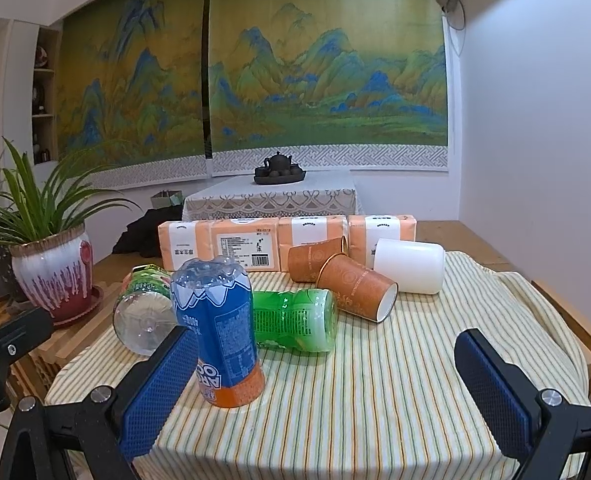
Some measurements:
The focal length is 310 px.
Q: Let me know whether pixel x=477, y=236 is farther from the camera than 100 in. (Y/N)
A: N.
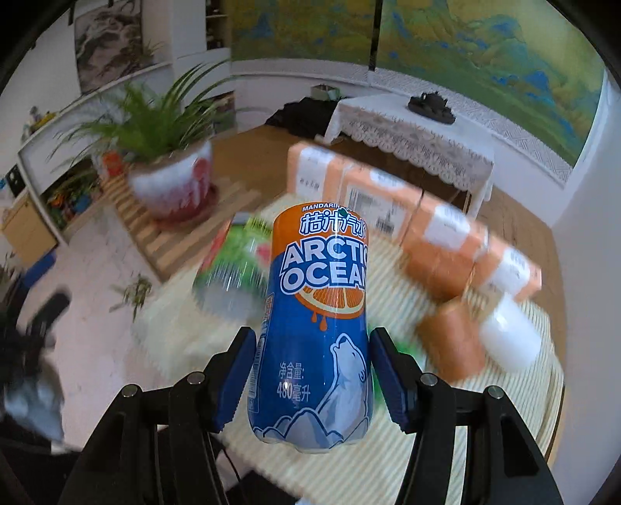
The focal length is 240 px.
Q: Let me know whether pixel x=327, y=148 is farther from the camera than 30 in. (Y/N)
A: Y.
